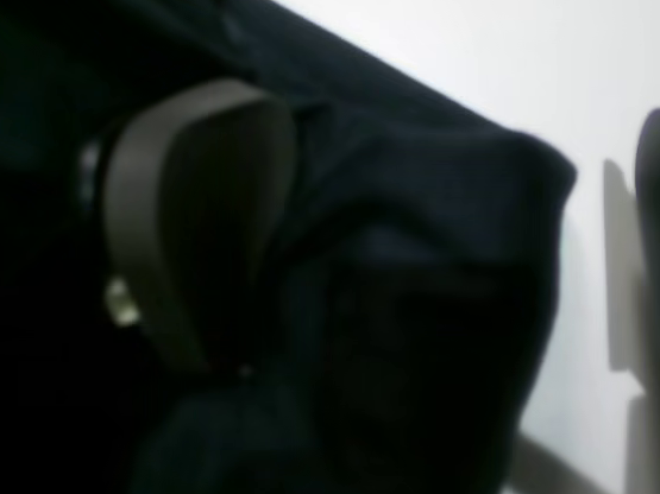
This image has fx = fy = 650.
Input: Give the 3D distance separating the spot at pixel column 583, row 409 and the spot at pixel column 344, row 25. (Unit: cm) Answer in JSON.
Output: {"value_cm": 10}
Input: Report the depth value at the spot at pixel column 604, row 476. (Unit: cm) Answer in JSON.
Output: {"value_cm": 14}
Input: Would you say the spot at pixel column 583, row 409 sits under 20 centimetres away from the camera? Answer in JSON.
Output: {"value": true}
Input: Say the depth of the spot at pixel column 384, row 24. (Unit: cm) Answer in JSON.
Output: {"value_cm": 14}
Input: Work out how far the spot at pixel column 265, row 16 is from the camera's viewpoint. (Unit: cm) Answer in JSON.
Output: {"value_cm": 13}
